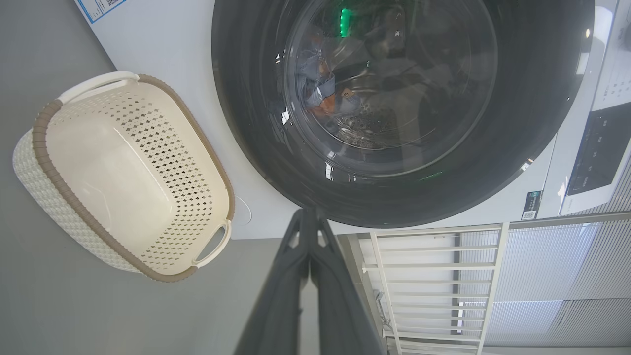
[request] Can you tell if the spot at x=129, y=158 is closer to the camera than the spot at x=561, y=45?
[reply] nope
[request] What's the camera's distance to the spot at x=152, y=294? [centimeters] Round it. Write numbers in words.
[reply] forty-three centimetres
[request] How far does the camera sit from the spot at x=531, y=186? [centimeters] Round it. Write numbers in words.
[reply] thirty-nine centimetres
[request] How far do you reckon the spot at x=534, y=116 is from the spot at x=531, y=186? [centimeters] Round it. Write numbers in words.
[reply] seventeen centimetres
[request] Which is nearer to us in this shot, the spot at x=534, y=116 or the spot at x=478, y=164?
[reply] the spot at x=534, y=116
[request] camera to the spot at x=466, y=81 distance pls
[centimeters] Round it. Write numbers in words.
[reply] thirty-two centimetres
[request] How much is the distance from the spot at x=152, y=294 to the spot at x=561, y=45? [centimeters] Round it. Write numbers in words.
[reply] sixty-eight centimetres
